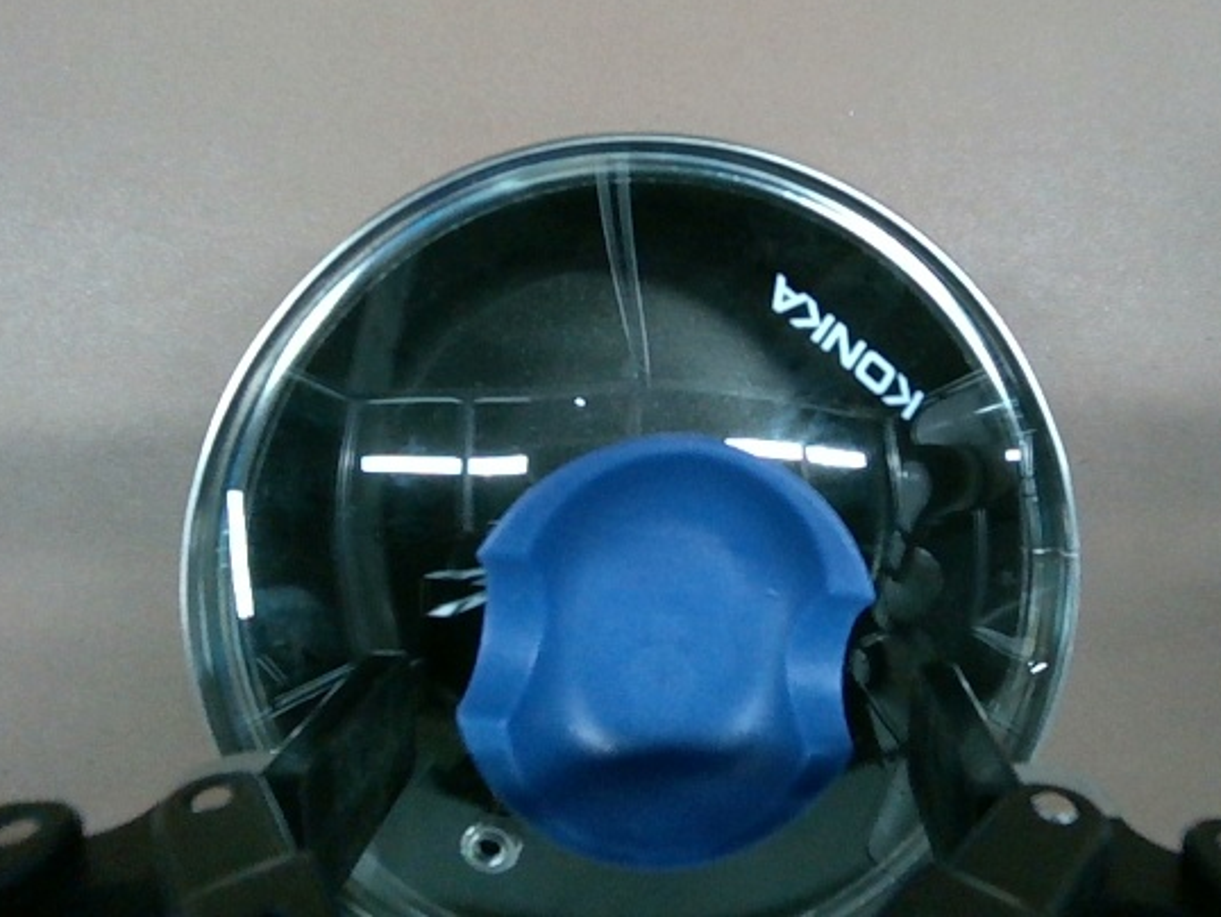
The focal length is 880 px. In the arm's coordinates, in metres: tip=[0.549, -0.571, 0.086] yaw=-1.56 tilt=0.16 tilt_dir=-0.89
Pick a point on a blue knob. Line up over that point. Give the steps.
Blue knob: pixel (666, 666)
Where the gripper would land: (662, 714)
Gap right in the image: about -0.001 m
Gap up in the image: about 0.021 m
Image right, in the arm's axes = (cos(yaw), sin(yaw)) = (cos(-1.56), sin(-1.56)) = (0.011, -1.000)
Image up, in the arm's axes = (-sin(yaw), cos(yaw)) = (1.000, 0.011)
Move = gap right * image right + gap up * image up = -0.001 * (0.011, -1.000) + 0.021 * (1.000, 0.011) = (0.021, 0.001) m
Target = tip + move = (0.549, -0.571) + (0.021, 0.001) = (0.570, -0.570) m
Length of the move = sqrt(0.021^2 + 0.001^2) = 0.021 m
Already lined up (within 0.02 m)? 0.021 >= 0.02, so no
